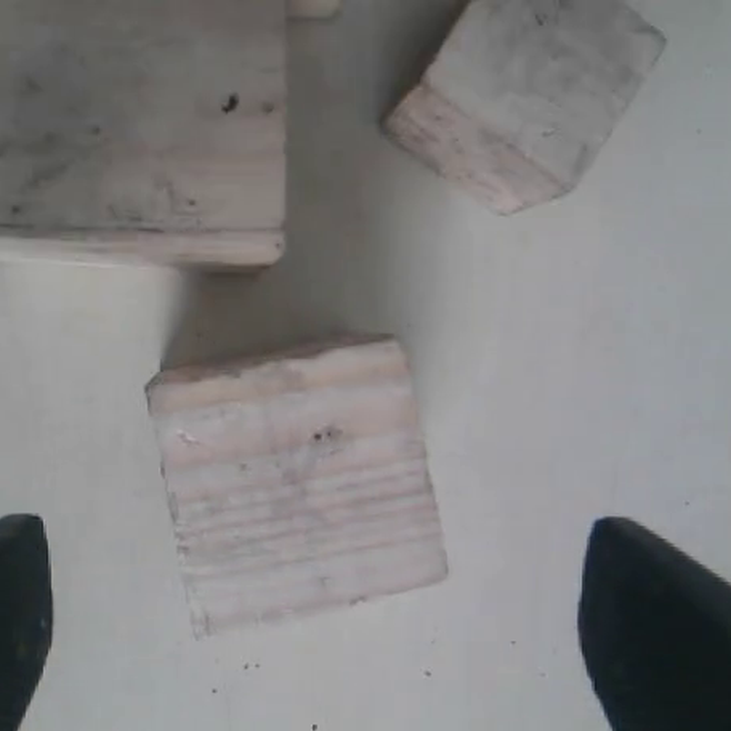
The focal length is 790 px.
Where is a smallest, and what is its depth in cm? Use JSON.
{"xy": [525, 88], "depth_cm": 16.4}
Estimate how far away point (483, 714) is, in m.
0.209
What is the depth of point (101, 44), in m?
0.129
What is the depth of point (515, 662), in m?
0.210
